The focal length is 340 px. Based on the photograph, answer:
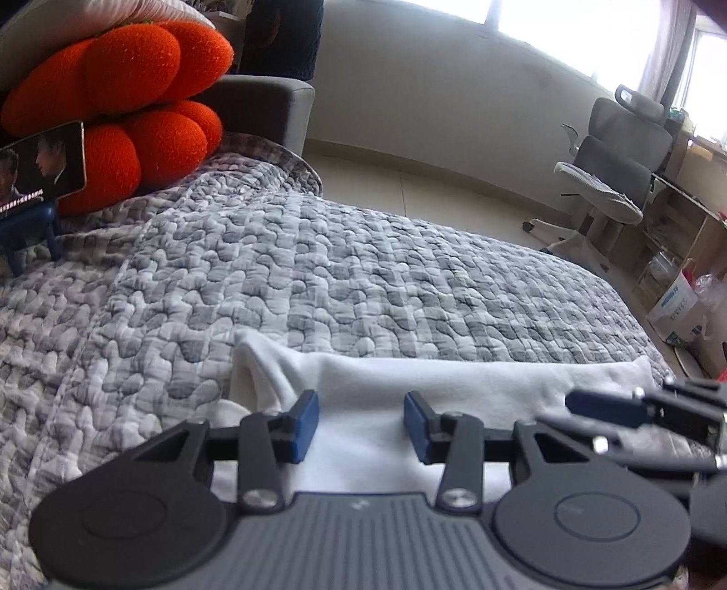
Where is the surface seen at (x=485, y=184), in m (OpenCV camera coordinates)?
(0.826, -0.889, 1.984)

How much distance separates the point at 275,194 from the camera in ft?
1.286

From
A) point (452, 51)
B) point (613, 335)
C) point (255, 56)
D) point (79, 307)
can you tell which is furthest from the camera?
point (452, 51)

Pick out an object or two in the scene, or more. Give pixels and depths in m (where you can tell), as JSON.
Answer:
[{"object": "grey quilted bed", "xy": [317, 281], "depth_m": 0.262}, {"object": "blue stand", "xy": [29, 220]}, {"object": "white garment", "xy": [409, 376], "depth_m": 0.180}, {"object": "grey office chair", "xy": [609, 168], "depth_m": 1.313}, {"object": "orange knotted cushion", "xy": [133, 68]}]

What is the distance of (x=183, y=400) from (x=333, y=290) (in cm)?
14.1

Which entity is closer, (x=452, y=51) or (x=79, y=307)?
(x=79, y=307)

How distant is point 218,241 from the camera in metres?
0.263

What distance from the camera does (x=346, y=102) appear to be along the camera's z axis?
5.657ft

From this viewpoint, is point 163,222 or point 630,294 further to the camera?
point 630,294

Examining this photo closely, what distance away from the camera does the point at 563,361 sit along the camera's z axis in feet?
0.846

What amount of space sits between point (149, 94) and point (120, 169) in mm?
104

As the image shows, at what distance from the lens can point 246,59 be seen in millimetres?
955

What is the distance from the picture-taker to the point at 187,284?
0.223 m

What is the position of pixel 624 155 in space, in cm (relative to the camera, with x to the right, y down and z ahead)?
(144.9, -90.2, 126.5)

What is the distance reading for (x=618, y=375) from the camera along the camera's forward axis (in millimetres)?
225

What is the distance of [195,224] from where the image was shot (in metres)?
0.270

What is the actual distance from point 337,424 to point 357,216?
277 millimetres

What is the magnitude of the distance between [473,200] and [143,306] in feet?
6.547
